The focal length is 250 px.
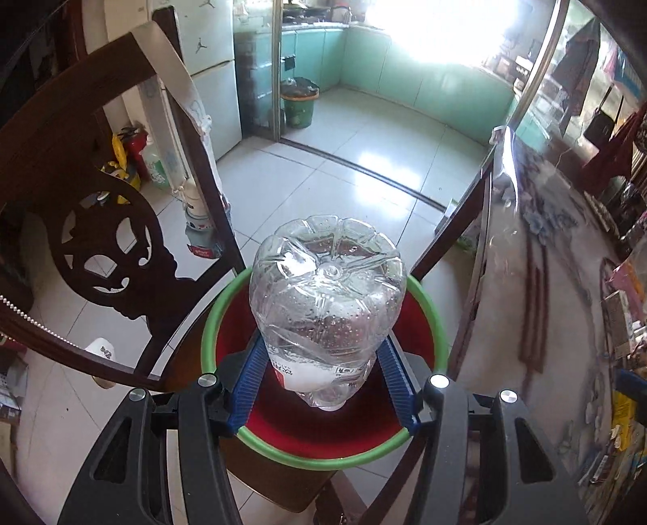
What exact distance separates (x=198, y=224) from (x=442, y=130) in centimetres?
234.6

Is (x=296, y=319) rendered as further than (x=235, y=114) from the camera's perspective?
No

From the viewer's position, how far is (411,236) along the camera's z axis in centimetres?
117.9

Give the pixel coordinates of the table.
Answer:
[538,291]

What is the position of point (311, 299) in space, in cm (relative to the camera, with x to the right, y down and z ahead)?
(-0.4, 0.9, 7.8)

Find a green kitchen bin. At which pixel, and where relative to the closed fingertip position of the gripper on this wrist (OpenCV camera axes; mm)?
(299,101), offset (-166, -1189, 1255)

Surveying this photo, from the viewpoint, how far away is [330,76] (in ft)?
6.28

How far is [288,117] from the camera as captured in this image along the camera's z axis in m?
1.51

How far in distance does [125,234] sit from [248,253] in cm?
77.3

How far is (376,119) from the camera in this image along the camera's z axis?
70.18 inches

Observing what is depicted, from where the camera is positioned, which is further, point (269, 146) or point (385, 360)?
point (269, 146)

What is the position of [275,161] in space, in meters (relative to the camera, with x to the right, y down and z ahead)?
(-0.290, -0.670, 1.380)

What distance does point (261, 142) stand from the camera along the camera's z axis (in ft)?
4.84

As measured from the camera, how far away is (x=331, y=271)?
0.282 feet

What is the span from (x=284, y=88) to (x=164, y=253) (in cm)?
158.1

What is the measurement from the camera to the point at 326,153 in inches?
57.32

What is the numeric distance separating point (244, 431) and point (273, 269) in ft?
0.60

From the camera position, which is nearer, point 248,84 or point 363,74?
point 248,84

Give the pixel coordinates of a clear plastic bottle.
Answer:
[327,306]

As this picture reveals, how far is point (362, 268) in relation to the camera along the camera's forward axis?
90 millimetres
